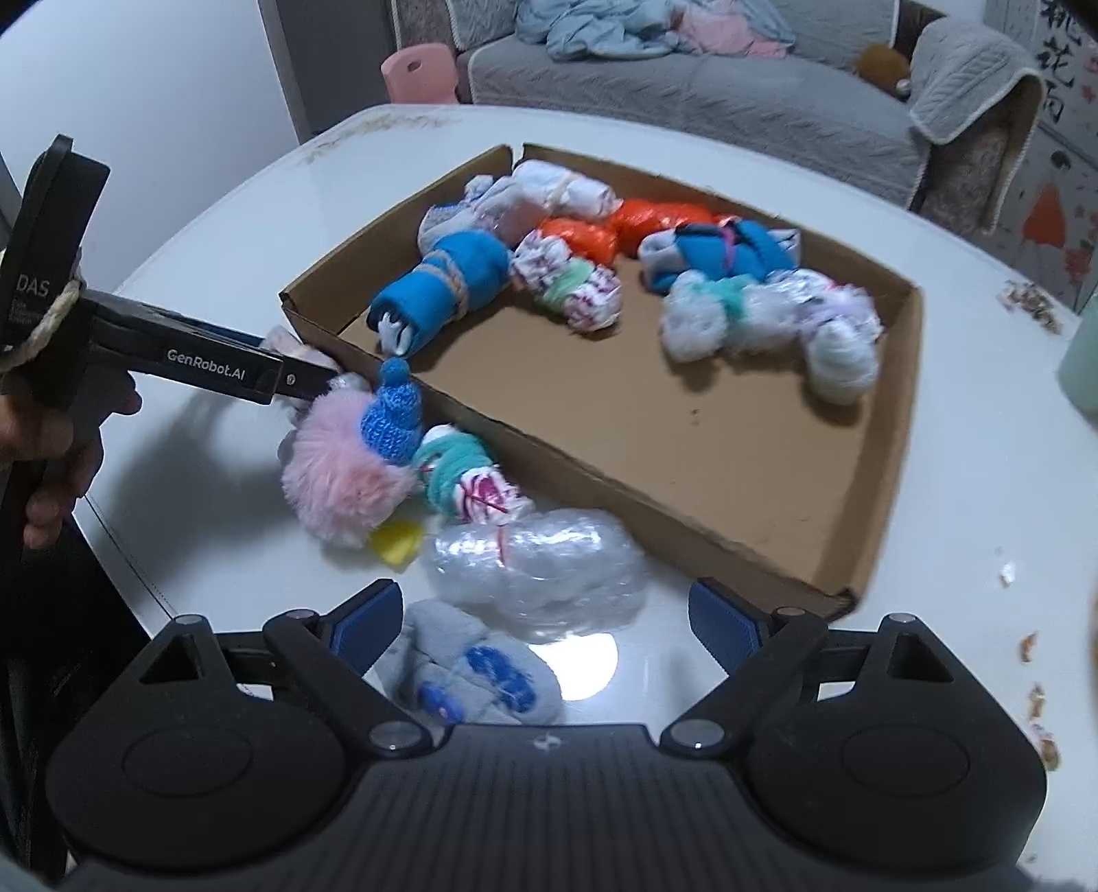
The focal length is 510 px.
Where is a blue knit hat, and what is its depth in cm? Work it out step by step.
Pixel: (390, 423)
Edges: (381, 456), (410, 378)
Apparent size = sqrt((410 - 381)**2 + (456 - 378)**2) = 83 px
Physical size ~ 3.5 cm
Distance from the camera = focal length * physical size / apparent size = 510 * 3.5 / 83 = 21.5 cm
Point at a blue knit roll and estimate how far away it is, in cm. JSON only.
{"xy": [421, 298], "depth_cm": 25.7}
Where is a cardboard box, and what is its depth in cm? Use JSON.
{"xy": [745, 481], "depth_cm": 23.0}
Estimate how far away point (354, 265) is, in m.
0.294
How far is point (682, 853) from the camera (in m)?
0.038
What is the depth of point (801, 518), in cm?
21.8
